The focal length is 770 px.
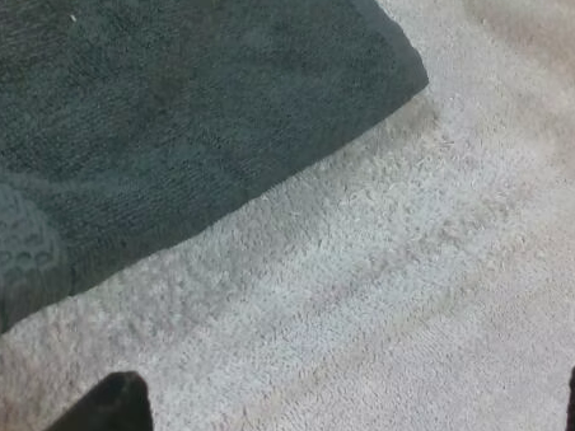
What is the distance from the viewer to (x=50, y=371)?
0.260 meters

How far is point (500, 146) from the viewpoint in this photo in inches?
16.67

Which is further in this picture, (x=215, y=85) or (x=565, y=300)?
(x=565, y=300)

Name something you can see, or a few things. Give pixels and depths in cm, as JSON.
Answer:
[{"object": "folded towel", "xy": [121, 95], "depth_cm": 29.9}]

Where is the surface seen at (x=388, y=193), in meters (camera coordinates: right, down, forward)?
(0.048, -0.010, 0.366)

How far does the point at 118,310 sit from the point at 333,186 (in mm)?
117

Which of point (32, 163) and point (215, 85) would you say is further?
point (215, 85)

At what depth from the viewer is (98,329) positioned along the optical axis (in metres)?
0.273

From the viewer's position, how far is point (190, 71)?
317mm

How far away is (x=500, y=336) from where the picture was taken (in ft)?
1.245

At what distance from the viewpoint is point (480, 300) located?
1.243 ft

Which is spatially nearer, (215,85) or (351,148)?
(215,85)

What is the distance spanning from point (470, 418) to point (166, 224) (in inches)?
6.65

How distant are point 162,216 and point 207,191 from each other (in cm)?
2.4

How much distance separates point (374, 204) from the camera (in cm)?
36.0

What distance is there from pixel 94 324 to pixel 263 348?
2.66 inches

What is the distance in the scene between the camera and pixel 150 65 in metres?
0.310

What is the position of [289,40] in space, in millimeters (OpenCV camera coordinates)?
(1, -79, 352)
